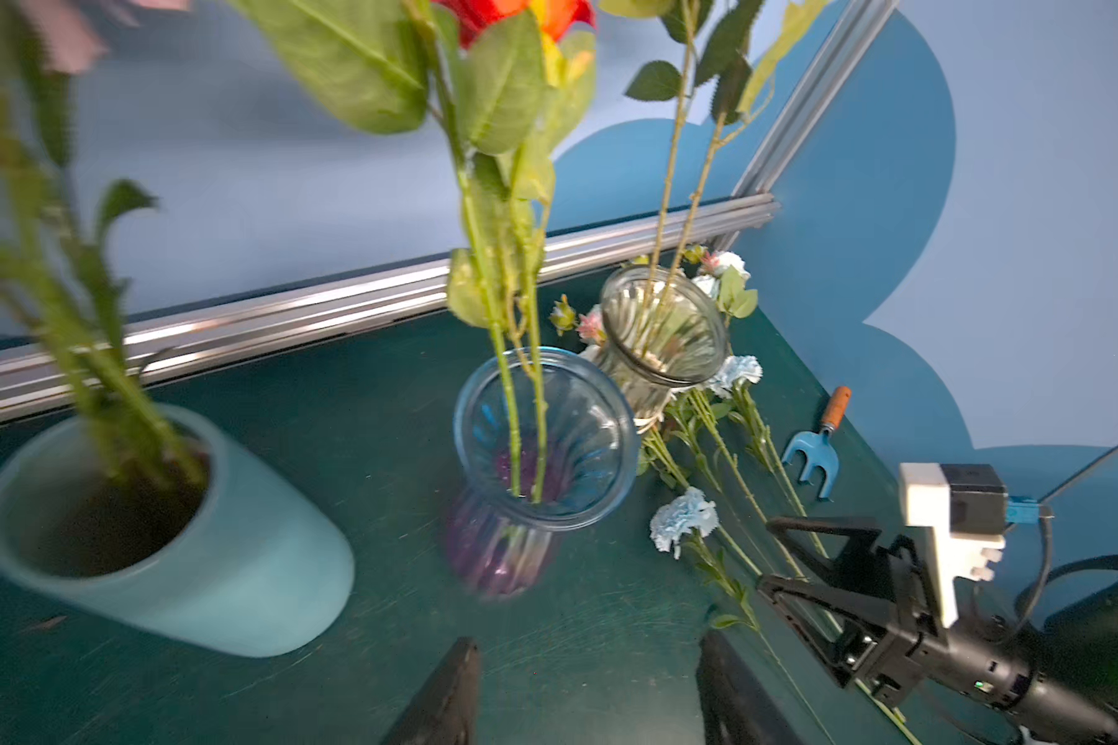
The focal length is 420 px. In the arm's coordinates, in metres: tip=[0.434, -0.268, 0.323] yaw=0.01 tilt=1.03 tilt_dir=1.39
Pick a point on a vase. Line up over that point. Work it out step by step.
Vase: at (242, 588)
Spot straight below the gripper: (479, 657)
Gap right in the image: about -0.124 m
Gap up in the image: about 0.024 m
Image right, in the arm's axes = (cos(yaw), sin(yaw)) = (cos(0.01), sin(0.01)) = (1.000, 0.010)
Image up, in the arm's axes = (-sin(yaw), cos(yaw)) = (-0.010, 1.000)
Move = gap right * image right + gap up * image up = -0.124 * (1.000, 0.010) + 0.024 * (-0.010, 1.000) = (-0.124, 0.023) m
New position = tip + move = (0.434, -0.268) + (-0.124, 0.023) = (0.310, -0.245) m
Distance to move = sqrt((-0.124)^2 + 0.023^2) = 0.126 m
Lined up already (within 0.02 m)? 0.126 >= 0.02, so no
